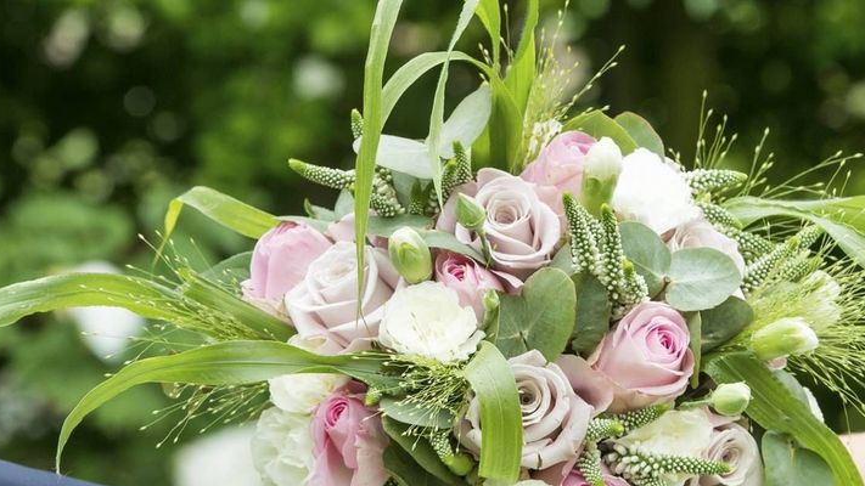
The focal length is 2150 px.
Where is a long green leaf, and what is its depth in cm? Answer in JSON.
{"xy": [213, 373], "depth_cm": 75.3}
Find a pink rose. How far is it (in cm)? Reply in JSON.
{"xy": [346, 453], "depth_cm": 76.8}
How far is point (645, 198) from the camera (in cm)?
78.2
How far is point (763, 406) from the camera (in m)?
0.787
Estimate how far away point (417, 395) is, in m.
0.752
